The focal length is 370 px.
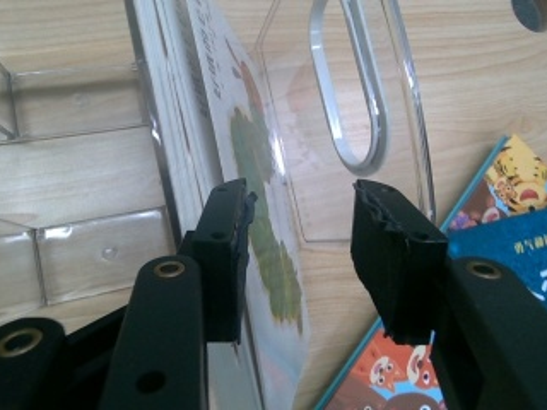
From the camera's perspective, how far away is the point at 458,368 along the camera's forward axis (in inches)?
2.79

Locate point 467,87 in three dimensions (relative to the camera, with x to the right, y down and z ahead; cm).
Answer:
(16.0, -9.7, 30.9)

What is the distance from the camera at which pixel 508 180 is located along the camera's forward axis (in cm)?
28.2

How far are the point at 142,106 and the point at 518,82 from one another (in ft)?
1.021

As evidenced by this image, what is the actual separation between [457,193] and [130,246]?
9.68 inches

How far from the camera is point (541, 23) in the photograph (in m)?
0.337

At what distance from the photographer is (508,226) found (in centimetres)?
26.8

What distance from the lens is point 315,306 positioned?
0.257 metres

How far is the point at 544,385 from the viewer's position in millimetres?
48

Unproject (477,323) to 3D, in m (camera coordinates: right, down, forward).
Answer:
(0.034, 0.020, 0.061)

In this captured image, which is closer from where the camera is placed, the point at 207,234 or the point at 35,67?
the point at 207,234

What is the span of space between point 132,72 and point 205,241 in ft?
0.677

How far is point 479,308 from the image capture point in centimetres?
6.3

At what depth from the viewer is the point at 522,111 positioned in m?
0.321

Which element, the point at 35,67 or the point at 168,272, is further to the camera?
the point at 35,67

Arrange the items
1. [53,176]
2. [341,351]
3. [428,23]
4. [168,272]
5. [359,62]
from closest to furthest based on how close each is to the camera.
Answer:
[168,272] → [359,62] → [53,176] → [341,351] → [428,23]
